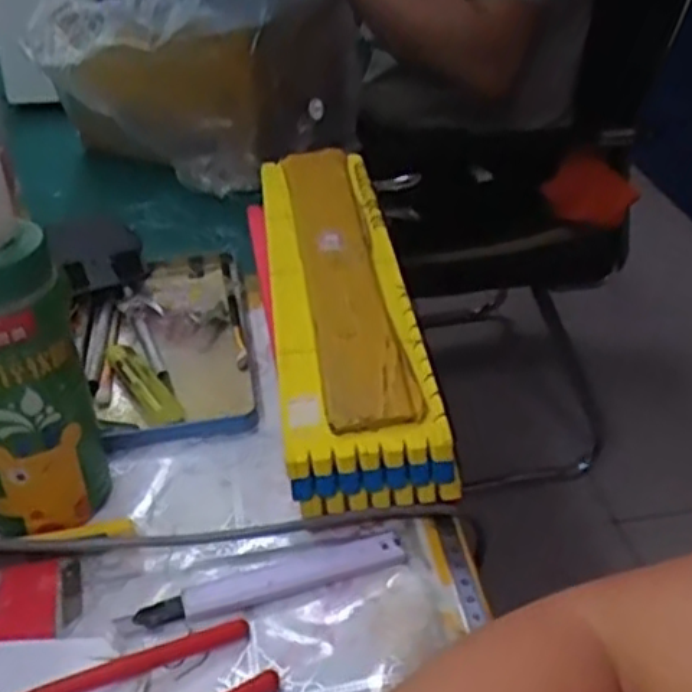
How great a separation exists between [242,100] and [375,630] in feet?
1.446

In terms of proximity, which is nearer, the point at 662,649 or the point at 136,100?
the point at 662,649

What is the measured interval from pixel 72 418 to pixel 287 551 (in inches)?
4.70

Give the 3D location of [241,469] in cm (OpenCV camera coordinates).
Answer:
(-5.6, 6.6, 45.6)

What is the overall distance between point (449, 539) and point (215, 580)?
0.369 feet

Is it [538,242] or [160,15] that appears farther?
[538,242]

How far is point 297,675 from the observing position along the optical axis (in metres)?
0.359

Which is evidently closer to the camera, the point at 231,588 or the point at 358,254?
the point at 231,588

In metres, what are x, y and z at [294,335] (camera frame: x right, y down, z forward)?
(-0.028, -0.006, 0.468)

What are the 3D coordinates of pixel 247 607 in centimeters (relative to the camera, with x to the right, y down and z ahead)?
(-4.4, 11.7, 38.4)

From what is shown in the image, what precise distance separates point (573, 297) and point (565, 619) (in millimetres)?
913

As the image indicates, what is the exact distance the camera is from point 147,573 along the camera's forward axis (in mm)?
408

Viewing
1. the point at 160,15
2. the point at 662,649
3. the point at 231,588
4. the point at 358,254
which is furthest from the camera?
the point at 160,15

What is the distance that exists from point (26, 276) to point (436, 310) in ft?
4.030

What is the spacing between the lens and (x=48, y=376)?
1.258 ft

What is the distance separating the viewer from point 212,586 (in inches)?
15.32

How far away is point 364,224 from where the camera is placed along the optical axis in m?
0.557

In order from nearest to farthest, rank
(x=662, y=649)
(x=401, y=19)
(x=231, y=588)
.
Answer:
(x=662, y=649)
(x=231, y=588)
(x=401, y=19)

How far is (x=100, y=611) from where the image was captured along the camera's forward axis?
0.388m

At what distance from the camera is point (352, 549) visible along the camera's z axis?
1.317 feet

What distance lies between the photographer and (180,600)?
1.257 ft

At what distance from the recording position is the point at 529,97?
0.906 m

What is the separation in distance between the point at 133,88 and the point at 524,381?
3.016 ft
